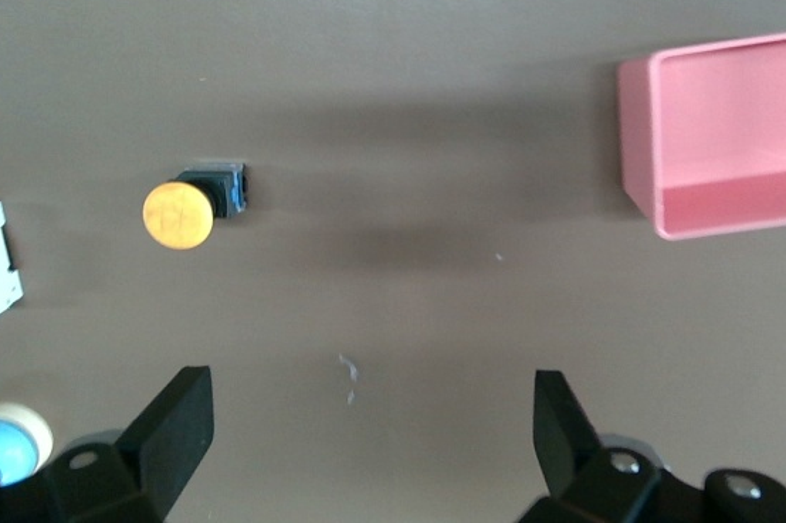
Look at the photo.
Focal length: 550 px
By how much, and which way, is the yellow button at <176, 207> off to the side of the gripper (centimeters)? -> Left: 12.0 centimeters.
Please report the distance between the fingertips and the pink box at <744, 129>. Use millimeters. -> 331 millimeters.
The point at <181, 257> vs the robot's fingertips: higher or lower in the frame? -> Higher.
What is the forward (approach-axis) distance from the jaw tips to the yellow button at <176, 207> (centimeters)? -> 14.5 centimeters.
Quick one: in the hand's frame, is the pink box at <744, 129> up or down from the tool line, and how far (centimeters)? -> Up: 7.3 centimeters.
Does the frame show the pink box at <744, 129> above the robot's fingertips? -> Yes.
